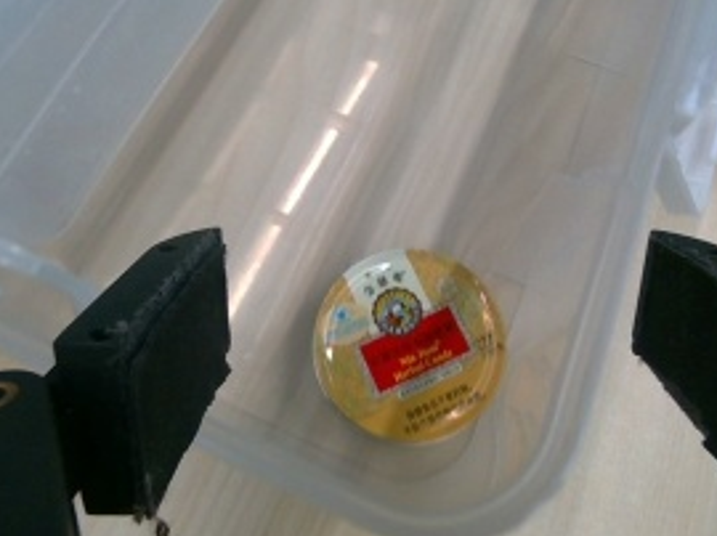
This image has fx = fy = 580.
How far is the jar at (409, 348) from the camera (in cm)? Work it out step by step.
True size ≈ 6.6 cm
Edge pixels: (401, 438), (419, 253)
Apparent size = √((419 - 401)² + (438 - 253)²) = 186 px
Depth = focal length × true size / apparent size = 580 × 6.6 / 186 = 20.6 cm
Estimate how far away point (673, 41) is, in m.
0.174
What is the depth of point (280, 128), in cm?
27.0
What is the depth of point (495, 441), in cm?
22.2
